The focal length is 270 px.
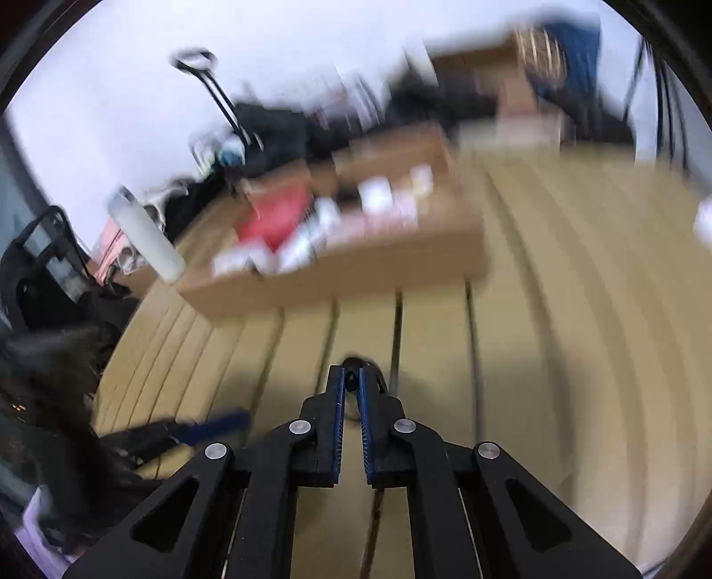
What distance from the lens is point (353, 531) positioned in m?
0.13

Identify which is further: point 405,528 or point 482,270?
point 482,270

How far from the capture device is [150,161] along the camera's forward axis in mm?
984

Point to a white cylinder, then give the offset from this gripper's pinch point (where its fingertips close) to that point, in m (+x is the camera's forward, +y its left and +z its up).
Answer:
[147,236], offset (0.279, 0.392, 0.163)

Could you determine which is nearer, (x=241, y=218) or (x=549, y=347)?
(x=549, y=347)

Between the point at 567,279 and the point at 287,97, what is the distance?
1018 millimetres

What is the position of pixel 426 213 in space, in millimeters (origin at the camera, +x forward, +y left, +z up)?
(300, -88, 105)

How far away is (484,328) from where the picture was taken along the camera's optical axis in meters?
0.19

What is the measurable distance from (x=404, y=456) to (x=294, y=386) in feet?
0.53

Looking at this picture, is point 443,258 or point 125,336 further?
point 125,336

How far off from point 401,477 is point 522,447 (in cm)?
11.6

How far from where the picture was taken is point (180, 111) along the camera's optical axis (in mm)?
789

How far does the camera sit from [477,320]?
7.77 inches

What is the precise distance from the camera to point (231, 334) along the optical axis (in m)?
0.29

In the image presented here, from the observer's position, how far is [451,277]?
204 millimetres

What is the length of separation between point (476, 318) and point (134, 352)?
52.0cm

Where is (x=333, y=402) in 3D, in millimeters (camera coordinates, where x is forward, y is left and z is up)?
(90, 6, -34)

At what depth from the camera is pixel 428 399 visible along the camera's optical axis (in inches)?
6.79
